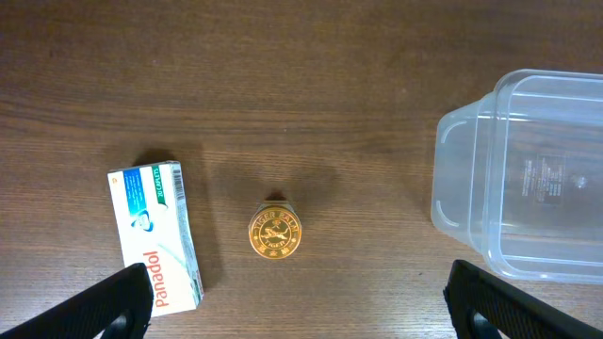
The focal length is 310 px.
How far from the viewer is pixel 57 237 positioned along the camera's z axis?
264 millimetres

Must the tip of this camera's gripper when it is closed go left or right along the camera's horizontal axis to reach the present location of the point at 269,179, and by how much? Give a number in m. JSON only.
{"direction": "left", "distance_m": 0.029}

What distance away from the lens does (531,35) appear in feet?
0.97

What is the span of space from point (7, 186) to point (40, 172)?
0.03 metres

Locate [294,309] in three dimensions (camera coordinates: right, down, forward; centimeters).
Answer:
(-0.8, 12.7, 28.0)

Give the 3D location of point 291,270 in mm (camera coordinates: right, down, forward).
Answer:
(-10, 92, 279)

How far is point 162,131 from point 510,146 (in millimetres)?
326

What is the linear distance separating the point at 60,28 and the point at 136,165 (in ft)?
0.45

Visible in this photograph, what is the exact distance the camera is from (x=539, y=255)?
29.7 centimetres

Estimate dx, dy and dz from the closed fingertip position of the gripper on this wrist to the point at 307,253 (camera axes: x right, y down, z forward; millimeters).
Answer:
(5, 43, 185)

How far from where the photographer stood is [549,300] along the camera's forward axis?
298mm

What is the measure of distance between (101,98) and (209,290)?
0.642 feet

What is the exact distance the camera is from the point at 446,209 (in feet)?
0.93

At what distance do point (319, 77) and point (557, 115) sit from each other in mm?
236

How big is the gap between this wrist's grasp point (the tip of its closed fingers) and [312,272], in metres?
0.20

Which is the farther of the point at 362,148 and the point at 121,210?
the point at 362,148

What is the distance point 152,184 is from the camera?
23.8 cm

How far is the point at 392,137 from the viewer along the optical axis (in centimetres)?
28.6

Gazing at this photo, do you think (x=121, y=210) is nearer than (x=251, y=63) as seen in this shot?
Yes

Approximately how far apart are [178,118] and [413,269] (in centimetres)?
25.7

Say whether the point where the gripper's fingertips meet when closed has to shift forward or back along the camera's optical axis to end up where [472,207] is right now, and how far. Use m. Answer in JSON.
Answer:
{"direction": "forward", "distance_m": 0.122}

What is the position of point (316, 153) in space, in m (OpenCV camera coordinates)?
(0.012, -0.015, 0.281)

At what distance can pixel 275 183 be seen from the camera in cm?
27.8

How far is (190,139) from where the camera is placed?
27.3 cm

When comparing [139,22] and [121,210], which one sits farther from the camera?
[139,22]
